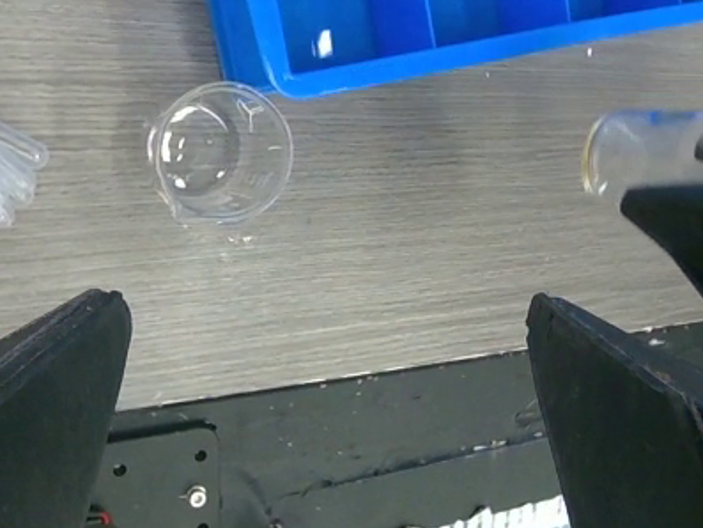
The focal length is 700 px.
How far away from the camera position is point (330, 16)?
14.00 inches

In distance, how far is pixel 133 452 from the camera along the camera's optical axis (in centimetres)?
35.4

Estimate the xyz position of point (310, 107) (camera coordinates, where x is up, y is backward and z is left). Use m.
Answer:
(0.083, -0.363, 0.022)

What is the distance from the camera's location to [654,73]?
0.462m

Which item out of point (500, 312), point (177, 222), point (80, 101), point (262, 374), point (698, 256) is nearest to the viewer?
point (698, 256)

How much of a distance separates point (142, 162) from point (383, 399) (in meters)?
0.193

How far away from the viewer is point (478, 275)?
428 millimetres

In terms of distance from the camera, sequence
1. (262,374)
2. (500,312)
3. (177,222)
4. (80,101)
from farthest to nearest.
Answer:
(500,312) → (262,374) → (177,222) → (80,101)

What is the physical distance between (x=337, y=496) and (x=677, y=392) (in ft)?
1.126

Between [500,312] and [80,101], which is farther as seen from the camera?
[500,312]

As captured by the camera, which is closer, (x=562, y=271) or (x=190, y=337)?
(x=190, y=337)

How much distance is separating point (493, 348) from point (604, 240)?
0.109m

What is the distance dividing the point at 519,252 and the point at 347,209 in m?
0.123

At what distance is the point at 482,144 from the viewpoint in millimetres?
413

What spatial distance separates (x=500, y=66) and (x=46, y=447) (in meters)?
0.361

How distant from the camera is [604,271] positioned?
472mm

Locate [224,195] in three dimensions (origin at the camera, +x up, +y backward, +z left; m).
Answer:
(0.035, -0.351, 0.065)

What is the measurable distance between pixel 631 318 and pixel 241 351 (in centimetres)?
28.0

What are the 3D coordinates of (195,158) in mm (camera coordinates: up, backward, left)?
(52, -342, 77)

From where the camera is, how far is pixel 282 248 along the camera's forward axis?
37.0 centimetres

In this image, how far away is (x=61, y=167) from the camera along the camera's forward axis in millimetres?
316

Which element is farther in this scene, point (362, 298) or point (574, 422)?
point (362, 298)

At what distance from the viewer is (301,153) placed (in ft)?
1.199
